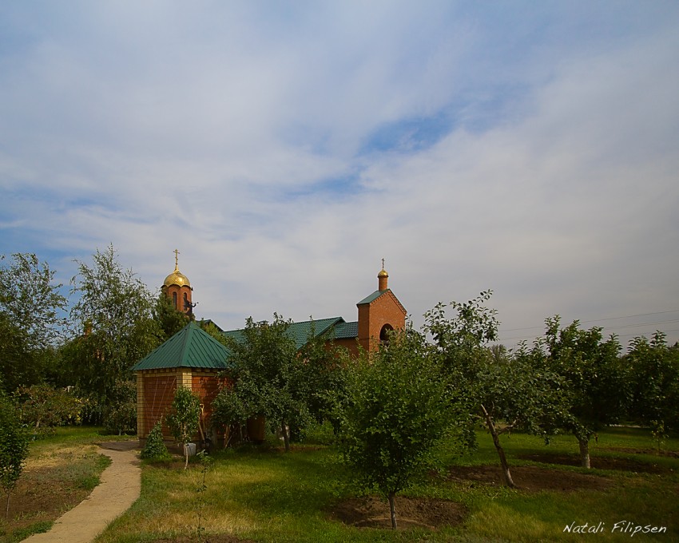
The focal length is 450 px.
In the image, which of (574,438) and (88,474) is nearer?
(88,474)

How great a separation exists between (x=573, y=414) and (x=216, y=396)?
10992 mm

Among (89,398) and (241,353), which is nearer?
(241,353)

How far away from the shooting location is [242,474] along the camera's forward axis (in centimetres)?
1121

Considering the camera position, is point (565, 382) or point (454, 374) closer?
point (454, 374)

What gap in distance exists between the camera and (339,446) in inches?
304

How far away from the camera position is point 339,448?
7809 mm

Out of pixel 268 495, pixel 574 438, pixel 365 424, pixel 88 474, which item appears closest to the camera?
pixel 365 424

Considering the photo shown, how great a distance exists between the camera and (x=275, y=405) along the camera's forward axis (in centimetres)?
1378

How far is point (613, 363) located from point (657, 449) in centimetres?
613

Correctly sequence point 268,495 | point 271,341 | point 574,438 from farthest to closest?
1. point 574,438
2. point 271,341
3. point 268,495

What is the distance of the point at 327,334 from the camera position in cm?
1602

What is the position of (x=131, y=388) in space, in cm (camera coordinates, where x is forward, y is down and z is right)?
(2209, 580, -1031)

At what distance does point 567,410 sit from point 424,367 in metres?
4.82

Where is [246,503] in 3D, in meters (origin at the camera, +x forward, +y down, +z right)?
(8.48, 4.41, -1.77)

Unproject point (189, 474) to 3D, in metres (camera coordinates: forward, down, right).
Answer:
(11.19, 5.10, -3.76)

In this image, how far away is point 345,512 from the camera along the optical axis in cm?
813

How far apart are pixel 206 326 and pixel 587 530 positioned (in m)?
30.0

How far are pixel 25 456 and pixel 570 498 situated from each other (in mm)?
10157

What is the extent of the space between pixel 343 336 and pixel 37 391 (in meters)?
15.4

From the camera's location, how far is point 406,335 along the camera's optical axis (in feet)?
37.4

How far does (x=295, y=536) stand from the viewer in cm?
654

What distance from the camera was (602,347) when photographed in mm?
12797
